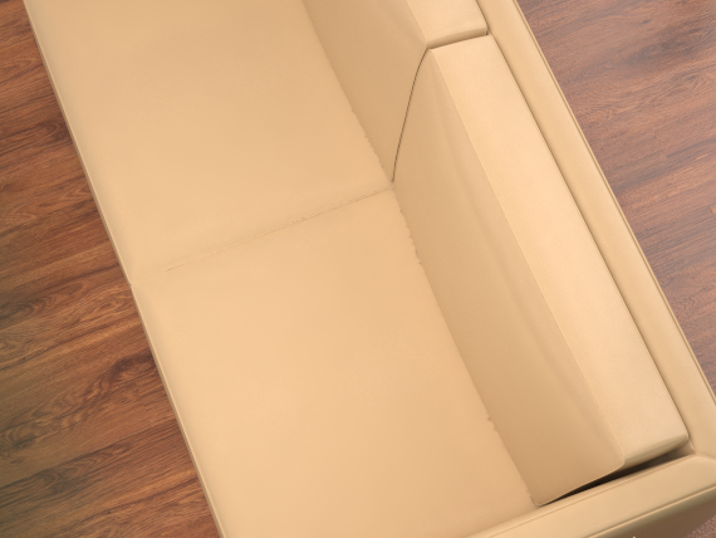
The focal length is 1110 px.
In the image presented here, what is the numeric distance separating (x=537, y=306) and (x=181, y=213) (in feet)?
2.87

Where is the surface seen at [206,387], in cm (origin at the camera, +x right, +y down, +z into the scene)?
(-30, 23, 221)

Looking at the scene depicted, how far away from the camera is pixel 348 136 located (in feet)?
8.00

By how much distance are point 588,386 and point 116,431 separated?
51.3 inches

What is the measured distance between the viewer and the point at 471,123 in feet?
6.35

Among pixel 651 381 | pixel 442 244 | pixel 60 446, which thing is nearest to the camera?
pixel 651 381

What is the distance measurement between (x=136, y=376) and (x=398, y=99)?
97 cm

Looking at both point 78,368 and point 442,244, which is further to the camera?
point 78,368

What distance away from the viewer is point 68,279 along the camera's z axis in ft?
9.13

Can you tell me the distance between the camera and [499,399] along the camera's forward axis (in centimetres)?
205

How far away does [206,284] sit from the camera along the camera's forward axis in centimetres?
231

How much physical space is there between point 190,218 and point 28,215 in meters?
0.69

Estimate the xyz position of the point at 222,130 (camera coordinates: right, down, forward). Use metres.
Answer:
(-0.29, -0.29, 2.44)

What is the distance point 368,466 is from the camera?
213cm

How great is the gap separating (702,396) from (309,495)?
2.53 ft

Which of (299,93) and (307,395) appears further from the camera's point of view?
(299,93)

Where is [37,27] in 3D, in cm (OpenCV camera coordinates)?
(-71, -52, 258)

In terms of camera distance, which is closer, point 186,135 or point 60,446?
point 186,135

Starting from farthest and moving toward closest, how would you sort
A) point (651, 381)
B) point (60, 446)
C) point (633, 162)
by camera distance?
point (633, 162)
point (60, 446)
point (651, 381)

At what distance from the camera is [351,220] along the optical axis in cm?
236

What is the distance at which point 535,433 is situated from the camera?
6.37ft

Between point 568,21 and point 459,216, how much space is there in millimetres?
1204

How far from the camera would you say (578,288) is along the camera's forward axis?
1.81 metres
